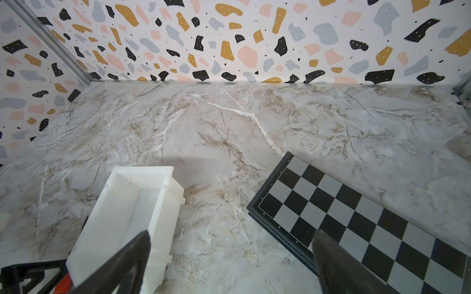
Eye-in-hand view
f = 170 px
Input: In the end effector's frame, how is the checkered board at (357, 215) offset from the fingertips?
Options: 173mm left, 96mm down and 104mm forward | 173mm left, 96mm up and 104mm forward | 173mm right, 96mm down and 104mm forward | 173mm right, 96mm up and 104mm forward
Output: 173mm right, 96mm down and 104mm forward
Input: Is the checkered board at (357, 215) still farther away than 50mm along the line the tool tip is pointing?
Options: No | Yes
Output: Yes
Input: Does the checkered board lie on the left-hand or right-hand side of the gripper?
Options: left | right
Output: right
